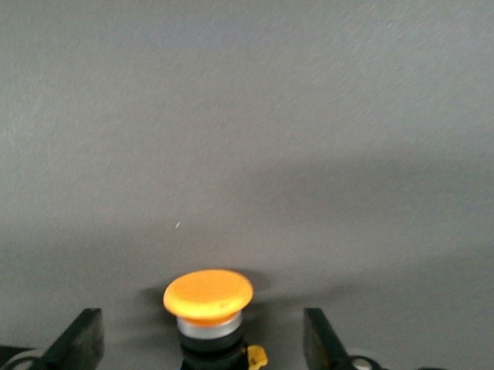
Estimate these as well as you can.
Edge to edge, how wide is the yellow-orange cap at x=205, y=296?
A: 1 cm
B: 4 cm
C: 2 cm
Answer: B: 4 cm
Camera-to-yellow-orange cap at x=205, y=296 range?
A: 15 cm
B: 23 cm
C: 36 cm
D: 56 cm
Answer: A: 15 cm
